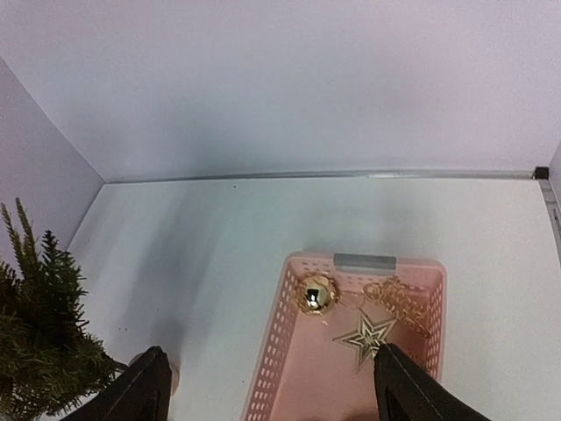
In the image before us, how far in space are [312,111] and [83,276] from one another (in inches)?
25.05

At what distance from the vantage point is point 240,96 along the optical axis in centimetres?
49.3

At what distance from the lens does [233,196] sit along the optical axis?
62.0cm

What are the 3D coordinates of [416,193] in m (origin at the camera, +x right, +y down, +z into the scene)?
(0.250, -0.031, 0.489)

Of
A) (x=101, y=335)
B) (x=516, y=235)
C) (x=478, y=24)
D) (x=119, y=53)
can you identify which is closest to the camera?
(x=478, y=24)

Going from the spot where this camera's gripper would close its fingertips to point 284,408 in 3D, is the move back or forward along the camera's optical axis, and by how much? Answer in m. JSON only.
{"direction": "forward", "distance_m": 0.256}

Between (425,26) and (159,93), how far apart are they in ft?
1.536

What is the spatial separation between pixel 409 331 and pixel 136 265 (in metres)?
0.534

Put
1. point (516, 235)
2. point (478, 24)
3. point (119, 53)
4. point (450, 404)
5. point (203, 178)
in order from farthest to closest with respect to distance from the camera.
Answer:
point (203, 178) → point (119, 53) → point (516, 235) → point (478, 24) → point (450, 404)

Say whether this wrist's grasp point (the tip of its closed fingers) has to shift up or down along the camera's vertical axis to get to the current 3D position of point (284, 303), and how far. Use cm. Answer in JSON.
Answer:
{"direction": "down", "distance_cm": 7.1}

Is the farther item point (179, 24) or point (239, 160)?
point (239, 160)

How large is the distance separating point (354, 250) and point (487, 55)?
36.4 centimetres

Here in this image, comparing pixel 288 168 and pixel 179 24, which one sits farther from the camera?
pixel 288 168

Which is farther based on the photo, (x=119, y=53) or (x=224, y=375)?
(x=119, y=53)

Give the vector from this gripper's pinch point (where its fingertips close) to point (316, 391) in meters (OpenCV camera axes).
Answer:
(0.057, 0.190, 0.259)

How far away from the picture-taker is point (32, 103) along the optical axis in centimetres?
58.5

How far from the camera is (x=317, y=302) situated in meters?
0.390

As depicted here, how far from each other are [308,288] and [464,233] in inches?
10.49

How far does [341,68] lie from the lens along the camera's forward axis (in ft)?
1.338

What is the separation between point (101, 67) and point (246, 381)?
61.9 cm

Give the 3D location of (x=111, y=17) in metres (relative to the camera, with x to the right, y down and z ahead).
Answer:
(-0.276, -0.329, 0.387)

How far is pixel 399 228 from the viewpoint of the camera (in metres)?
0.462

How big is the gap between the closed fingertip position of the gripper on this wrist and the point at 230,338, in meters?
0.381

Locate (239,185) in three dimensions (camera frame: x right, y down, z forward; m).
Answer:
(-0.074, -0.054, 0.634)

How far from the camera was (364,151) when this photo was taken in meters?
0.533

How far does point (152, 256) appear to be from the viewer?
0.591m

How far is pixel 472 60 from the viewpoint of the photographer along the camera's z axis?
1.074ft
